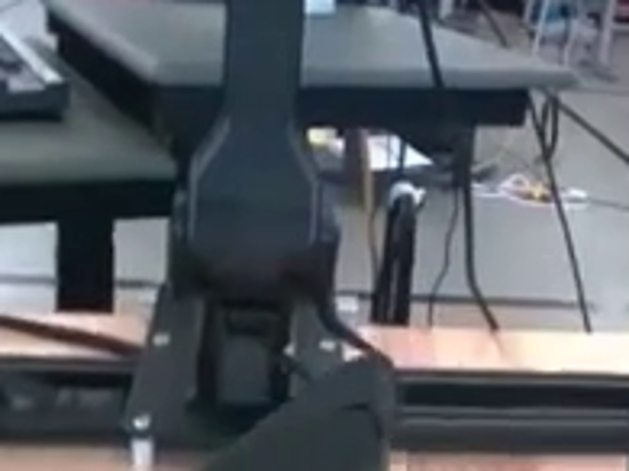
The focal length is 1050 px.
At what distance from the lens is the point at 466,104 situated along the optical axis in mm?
1004

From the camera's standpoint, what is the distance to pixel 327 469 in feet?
0.263

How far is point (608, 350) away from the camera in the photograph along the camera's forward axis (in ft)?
2.443

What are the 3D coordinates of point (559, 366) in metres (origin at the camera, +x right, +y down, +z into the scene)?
(0.170, 0.090, 0.710)

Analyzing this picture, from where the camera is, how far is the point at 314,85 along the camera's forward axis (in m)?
0.929

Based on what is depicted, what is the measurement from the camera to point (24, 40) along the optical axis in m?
1.166

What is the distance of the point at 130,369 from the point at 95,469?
8.4 centimetres

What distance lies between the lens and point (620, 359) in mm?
723

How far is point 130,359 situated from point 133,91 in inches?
15.43

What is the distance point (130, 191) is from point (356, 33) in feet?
1.193

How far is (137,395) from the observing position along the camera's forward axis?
1.977ft

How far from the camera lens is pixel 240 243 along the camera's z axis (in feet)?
1.867

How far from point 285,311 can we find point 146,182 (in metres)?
0.353

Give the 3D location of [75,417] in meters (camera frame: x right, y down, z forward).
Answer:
(-0.126, 0.098, 0.591)

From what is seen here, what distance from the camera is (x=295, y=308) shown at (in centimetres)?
60.6

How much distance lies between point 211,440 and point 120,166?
38.7 centimetres

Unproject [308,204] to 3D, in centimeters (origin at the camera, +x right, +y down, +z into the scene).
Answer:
(-0.1, -1.6, 56.5)
